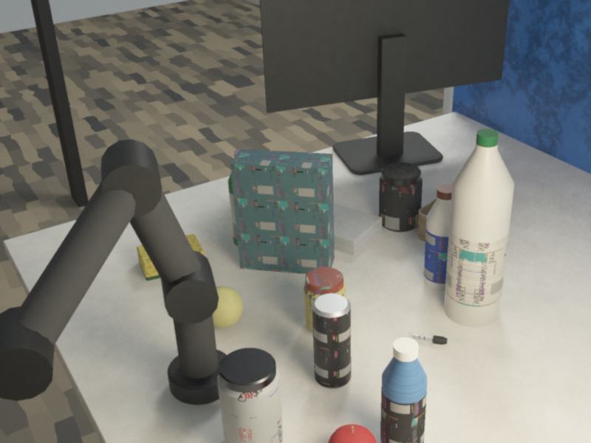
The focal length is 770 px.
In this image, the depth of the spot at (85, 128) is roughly 11.9 ft.
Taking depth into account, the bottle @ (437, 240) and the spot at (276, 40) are 1.9 ft apart.
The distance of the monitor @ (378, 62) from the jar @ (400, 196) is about 1.2 ft.
